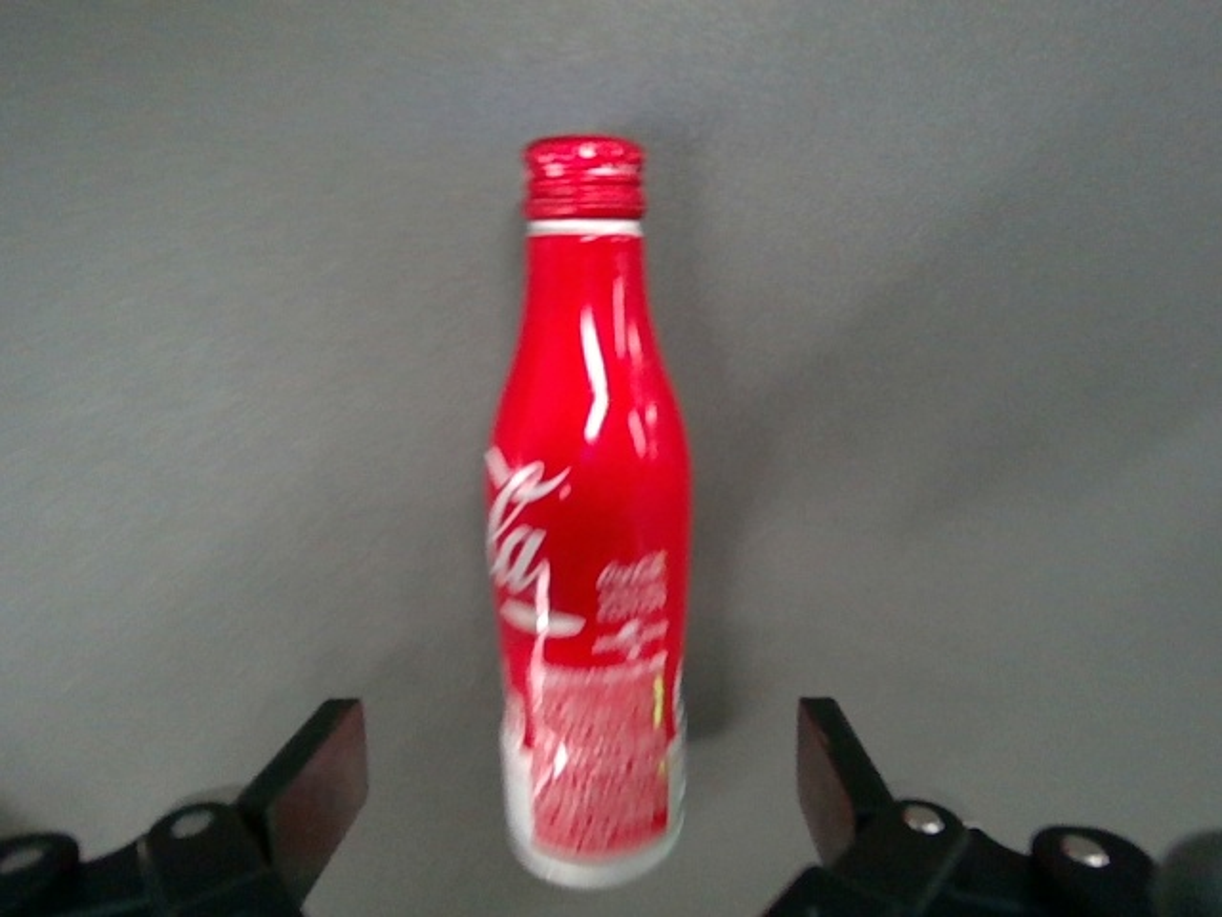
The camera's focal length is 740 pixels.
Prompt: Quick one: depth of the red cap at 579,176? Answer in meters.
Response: 0.149 meters

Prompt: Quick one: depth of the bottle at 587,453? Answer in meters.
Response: 0.150 meters

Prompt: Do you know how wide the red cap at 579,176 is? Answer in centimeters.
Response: 1.6 centimeters

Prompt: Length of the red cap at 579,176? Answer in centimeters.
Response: 2.4 centimeters

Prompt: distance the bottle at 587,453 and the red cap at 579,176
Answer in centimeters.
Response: 5.6 centimeters

